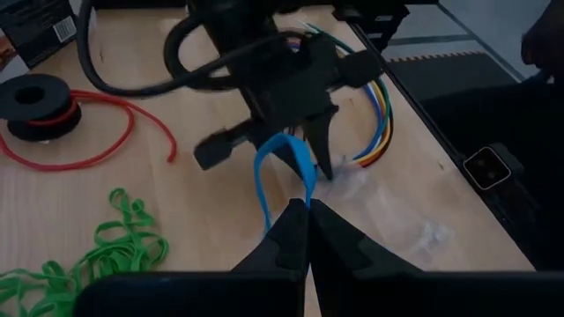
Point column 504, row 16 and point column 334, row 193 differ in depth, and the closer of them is point column 334, row 193.
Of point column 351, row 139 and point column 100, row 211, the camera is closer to point column 100, row 211.
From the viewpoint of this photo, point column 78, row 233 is 255 mm away.
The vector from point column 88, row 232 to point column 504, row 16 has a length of 3241 mm.
